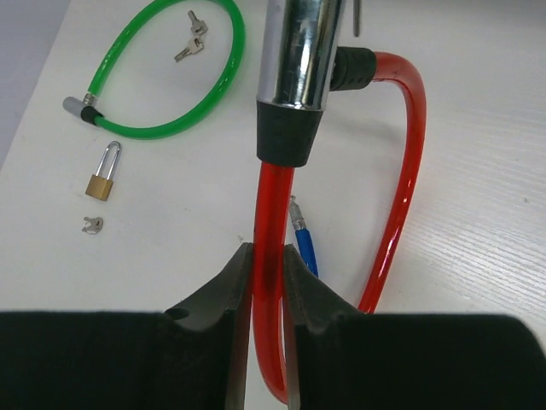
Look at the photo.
(1) fingertips to the small silver key at (196, 46), forward component along the gripper's pointing direction only (centimeters)? A rough figure will do.
Solution: The approach-axis offset between the TCP and the small silver key at (196, 46) is 30 centimeters.
(2) Would a 9 centimeters advance of the TCP along its approach vector fall short of the small brass padlock at (99, 187)?
Solution: yes
(3) Looking at the image, how far left or right of the fingertips is the small silver key at (196, 46) (centimeters)? A rough figure will do.
Solution: Taken left-right from the claw, the small silver key at (196, 46) is located 9 centimeters left.
(4) In which direction and by how much should the end effector translate sideways to align with the small brass padlock at (99, 187) (centimeters)? A rough figure will do.
Solution: Seen from the wrist camera, the small brass padlock at (99, 187) is offset from the fingertips by 21 centimeters left.
